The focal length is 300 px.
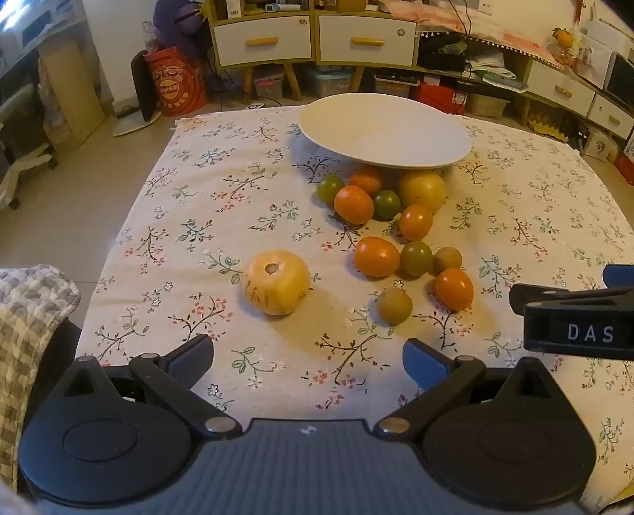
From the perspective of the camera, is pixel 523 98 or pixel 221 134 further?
pixel 523 98

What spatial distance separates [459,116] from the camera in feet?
1.33

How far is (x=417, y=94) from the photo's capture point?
101.6cm

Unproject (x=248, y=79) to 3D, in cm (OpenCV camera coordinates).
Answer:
(-24.5, -78.8, 101.1)

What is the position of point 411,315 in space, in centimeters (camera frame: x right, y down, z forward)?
(8.2, 3.5, 22.1)

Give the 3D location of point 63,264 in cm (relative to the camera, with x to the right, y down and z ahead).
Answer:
(-77.6, -2.3, 69.8)

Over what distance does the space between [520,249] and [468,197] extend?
3.29 inches

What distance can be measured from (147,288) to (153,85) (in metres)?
1.27

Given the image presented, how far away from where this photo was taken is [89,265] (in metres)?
0.69

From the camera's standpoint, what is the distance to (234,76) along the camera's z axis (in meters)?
1.01

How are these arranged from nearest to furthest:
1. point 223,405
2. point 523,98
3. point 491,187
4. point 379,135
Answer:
point 223,405 → point 491,187 → point 379,135 → point 523,98

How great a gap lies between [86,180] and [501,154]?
1.37 meters

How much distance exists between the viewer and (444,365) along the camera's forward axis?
0.10 m

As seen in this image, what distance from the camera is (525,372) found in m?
0.07

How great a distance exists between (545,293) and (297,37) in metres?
1.13

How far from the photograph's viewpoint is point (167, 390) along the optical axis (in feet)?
0.24

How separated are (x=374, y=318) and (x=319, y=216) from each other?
0.12 metres

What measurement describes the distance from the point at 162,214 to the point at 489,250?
0.34 meters

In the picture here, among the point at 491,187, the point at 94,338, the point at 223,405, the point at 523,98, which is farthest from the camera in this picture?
the point at 523,98

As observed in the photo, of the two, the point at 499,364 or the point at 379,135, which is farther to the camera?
the point at 379,135

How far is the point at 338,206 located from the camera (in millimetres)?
259

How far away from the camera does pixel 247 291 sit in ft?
0.68

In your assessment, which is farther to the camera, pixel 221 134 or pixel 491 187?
pixel 221 134
